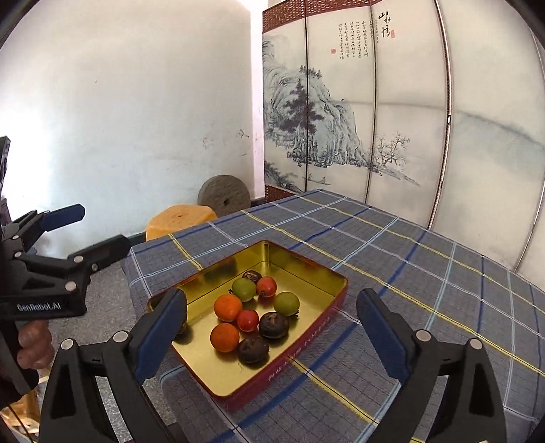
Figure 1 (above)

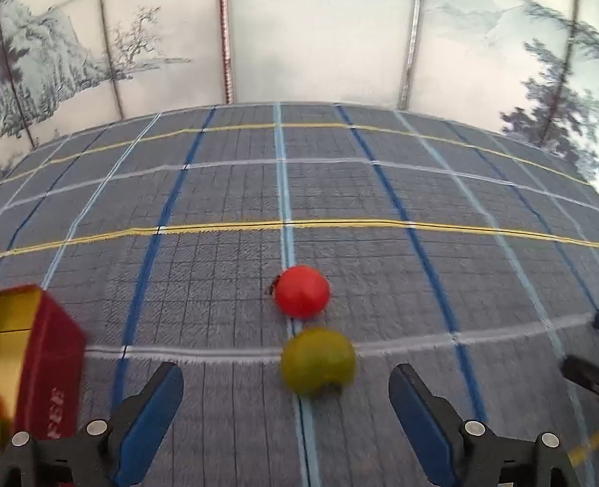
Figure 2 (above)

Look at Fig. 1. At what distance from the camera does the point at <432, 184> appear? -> 75.1 centimetres
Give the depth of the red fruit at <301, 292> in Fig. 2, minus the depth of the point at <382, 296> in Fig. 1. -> -15.8 centimetres
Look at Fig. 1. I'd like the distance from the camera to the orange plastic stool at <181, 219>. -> 96.7 centimetres
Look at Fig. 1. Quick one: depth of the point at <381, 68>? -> 85.6 centimetres
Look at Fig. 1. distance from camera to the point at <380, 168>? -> 107.2 centimetres
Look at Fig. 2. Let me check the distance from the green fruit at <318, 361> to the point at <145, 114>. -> 104.5 centimetres
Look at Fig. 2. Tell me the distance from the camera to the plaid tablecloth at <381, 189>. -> 28.4 centimetres
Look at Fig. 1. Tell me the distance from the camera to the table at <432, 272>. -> 36.2 centimetres
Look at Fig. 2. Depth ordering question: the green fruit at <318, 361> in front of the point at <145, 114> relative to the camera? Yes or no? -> yes
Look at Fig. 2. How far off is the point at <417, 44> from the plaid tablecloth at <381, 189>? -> 66.9 centimetres
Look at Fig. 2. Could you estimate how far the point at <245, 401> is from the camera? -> 13.6 centimetres
